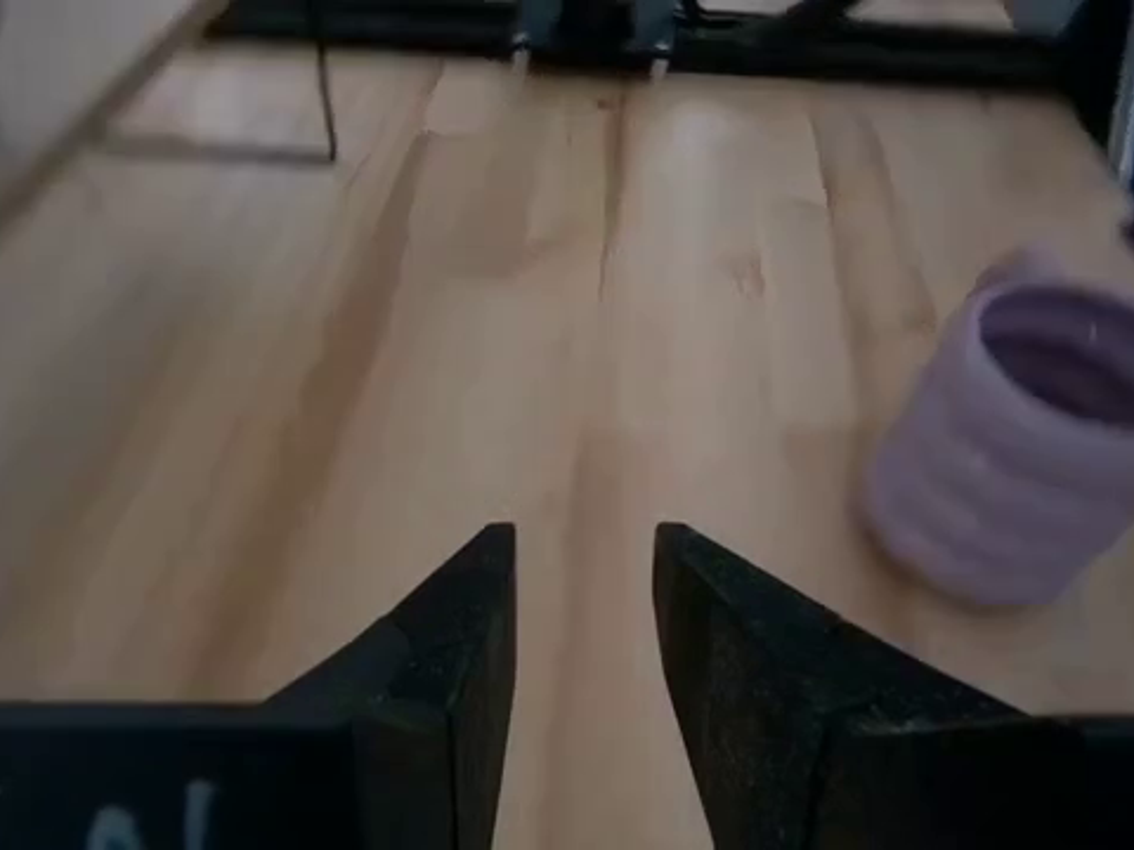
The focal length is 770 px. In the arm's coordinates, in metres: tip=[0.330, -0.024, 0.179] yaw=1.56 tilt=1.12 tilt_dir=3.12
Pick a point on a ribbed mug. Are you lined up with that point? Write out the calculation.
Ribbed mug: at (1054, 437)
Going straight down, the gripper lands: below the picture
Gap right in the picture ~ 0.154 m
Gap up in the picture ~ 0.101 m
Picture right, in the arm's axes = (cos(yaw), sin(yaw)) = (cos(1.56), sin(1.56)) = (0.011, 1.000)
Picture up, in the arm's axes = (-sin(yaw), cos(yaw)) = (-1.000, 0.011)
Move = gap right * picture right + gap up * picture up = 0.154 * (0.011, 1.000) + 0.101 * (-1.000, 0.011) = (-0.099, 0.155) m
Target = tip + move = (0.330, -0.024) + (-0.099, 0.155) = (0.231, 0.131) m
Length of the move = sqrt((-0.099)**2 + 0.155**2) = 0.184 m
Lined up (within 0.02 m)? 0.184 >= 0.02, so no
